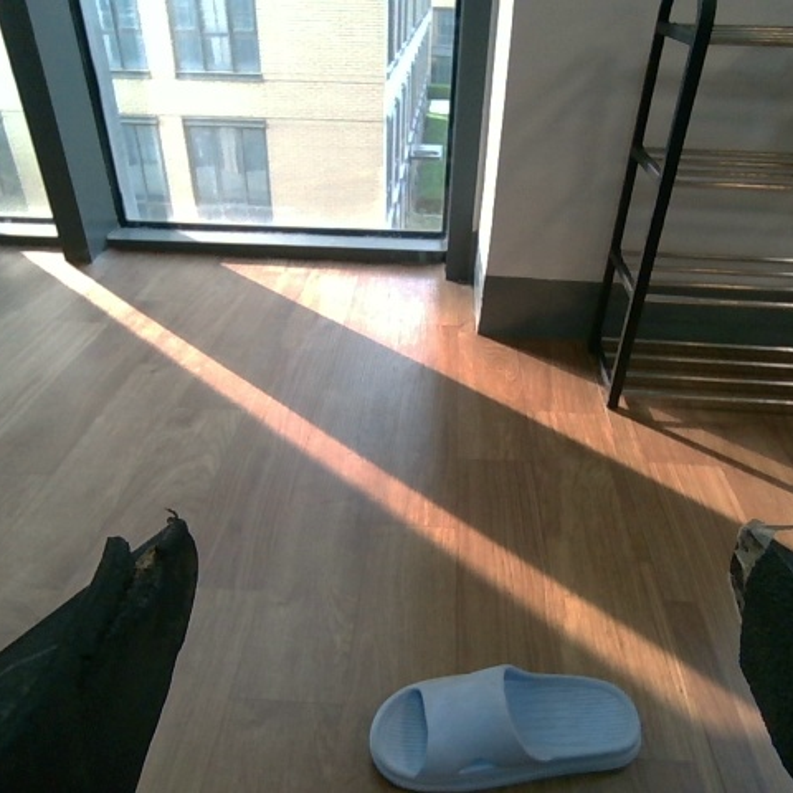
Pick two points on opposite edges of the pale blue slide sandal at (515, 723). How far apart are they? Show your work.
Physical size ≈ 23.4 cm
Opposite edges: (371, 746), (632, 705)
Apparent size = √((632 - 371)² + (746 - 705)²) = 264 px
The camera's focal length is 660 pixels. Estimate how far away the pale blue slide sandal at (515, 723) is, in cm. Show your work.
Depth = focal length · physical size / apparent size = 660 · 23.4 / 264 = 58.5 cm
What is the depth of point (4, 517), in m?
0.818
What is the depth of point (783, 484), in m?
0.873
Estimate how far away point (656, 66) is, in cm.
92.2
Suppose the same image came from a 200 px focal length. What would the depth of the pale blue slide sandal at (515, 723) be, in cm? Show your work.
Depth = focal length · physical size / apparent size = 200 · 23.4 / 264 = 17.7 cm
